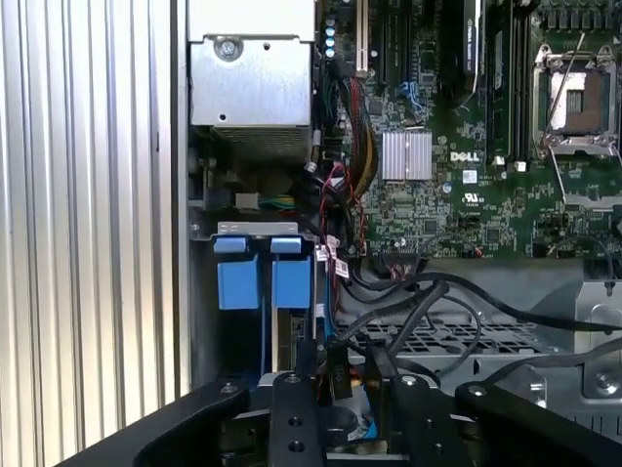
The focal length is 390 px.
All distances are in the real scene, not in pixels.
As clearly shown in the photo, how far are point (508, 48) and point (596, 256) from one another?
20.5 cm

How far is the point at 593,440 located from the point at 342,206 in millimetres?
208

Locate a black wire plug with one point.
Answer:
(337,370)

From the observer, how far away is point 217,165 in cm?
23.7

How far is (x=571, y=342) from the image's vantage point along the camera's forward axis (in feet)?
0.91

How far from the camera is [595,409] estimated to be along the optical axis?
277 mm

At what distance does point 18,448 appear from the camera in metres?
0.36

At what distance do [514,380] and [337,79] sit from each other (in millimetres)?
239

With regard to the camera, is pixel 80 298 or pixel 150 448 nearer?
pixel 150 448

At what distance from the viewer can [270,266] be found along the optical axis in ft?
0.75

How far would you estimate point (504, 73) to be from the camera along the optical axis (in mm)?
329

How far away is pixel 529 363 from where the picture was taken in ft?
0.79

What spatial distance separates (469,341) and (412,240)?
9.8cm

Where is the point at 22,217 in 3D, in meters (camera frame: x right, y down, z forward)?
(-0.271, -0.015, 0.360)

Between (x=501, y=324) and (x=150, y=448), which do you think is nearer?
(x=150, y=448)

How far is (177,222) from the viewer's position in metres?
0.20

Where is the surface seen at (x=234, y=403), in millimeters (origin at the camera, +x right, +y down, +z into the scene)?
(-21, 46, 104)

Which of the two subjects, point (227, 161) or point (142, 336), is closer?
point (227, 161)
